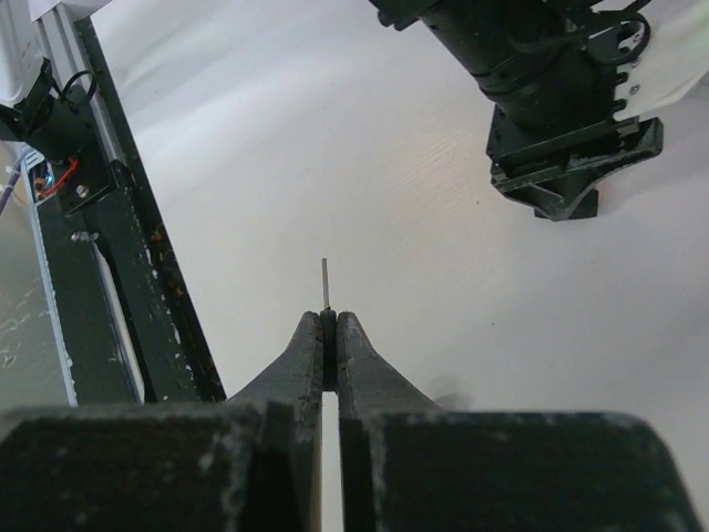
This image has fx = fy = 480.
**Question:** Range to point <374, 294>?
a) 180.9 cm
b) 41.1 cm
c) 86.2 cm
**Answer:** b

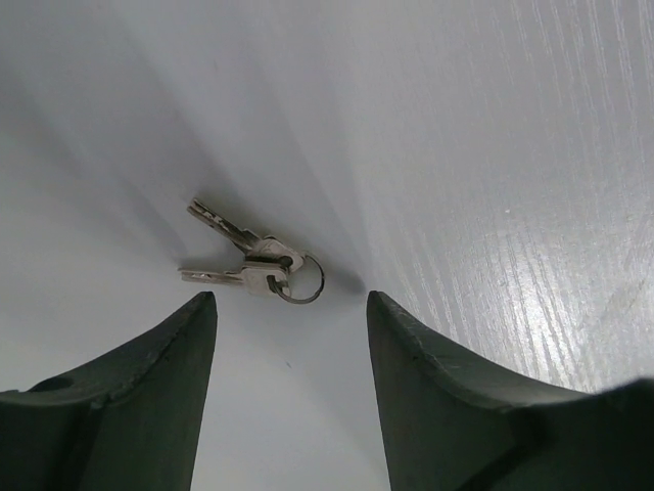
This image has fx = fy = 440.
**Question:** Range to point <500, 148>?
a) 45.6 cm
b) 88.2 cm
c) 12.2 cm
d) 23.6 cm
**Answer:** c

